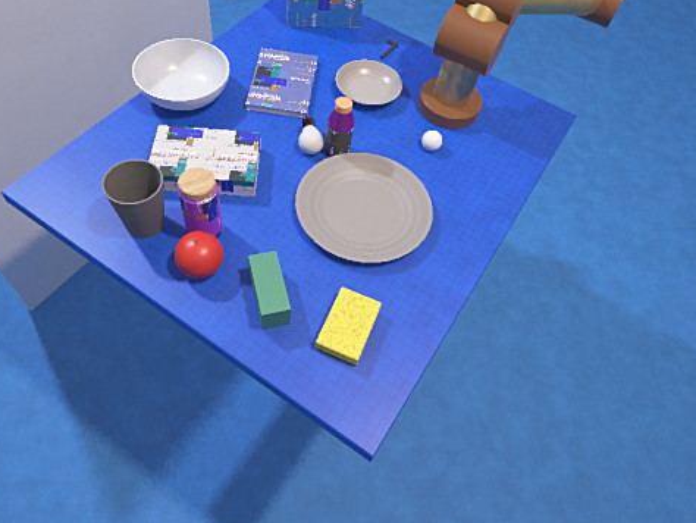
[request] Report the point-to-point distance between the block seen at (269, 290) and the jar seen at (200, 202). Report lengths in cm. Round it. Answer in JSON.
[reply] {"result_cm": 17}
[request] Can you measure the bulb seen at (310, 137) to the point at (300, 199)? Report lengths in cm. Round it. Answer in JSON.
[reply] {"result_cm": 13}
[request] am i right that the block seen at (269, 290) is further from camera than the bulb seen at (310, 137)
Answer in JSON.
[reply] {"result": false}
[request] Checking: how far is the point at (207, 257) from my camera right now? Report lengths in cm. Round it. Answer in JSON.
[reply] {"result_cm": 86}
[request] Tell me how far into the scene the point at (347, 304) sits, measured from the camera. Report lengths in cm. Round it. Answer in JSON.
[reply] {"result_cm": 88}
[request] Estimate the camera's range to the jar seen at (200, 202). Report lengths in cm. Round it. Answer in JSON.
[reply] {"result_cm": 84}
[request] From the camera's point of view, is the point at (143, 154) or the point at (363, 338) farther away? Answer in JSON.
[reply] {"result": "point at (143, 154)"}
